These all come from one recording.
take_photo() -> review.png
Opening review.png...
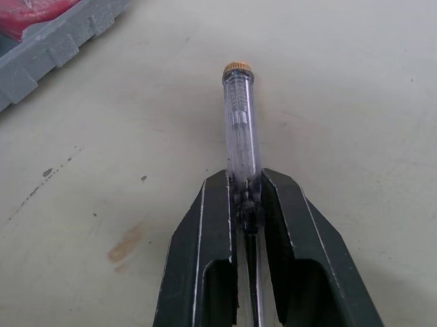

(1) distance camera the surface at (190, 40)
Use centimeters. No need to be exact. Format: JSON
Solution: {"result_cm": 15}
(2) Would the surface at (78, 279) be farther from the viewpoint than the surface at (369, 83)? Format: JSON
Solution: {"result": false}
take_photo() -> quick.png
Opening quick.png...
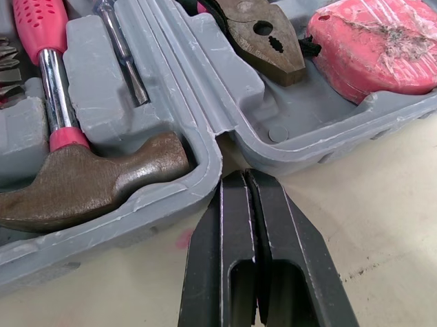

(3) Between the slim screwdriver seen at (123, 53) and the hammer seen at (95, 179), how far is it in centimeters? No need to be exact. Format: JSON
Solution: {"result_cm": 6}
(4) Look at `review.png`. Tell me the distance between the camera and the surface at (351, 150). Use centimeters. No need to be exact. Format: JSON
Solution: {"result_cm": 11}
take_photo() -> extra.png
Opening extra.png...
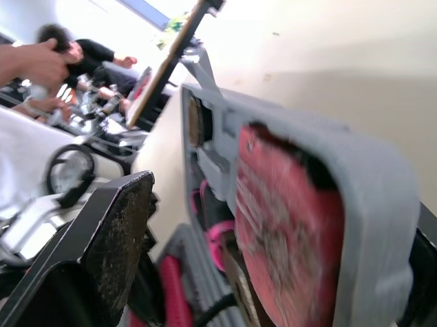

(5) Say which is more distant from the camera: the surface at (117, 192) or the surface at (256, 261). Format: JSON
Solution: {"result": "surface at (256, 261)"}
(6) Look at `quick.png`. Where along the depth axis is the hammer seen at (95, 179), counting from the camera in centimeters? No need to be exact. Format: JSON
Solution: {"result_cm": 8}
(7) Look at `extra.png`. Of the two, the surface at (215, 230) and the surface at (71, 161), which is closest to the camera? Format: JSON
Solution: {"result": "surface at (215, 230)"}
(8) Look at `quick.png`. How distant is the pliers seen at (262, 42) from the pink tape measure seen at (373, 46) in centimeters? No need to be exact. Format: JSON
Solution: {"result_cm": 4}
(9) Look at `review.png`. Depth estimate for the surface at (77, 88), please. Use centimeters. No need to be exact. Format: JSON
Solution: {"result_cm": 14}
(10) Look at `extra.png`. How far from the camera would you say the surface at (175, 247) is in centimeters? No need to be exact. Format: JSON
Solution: {"result_cm": 26}
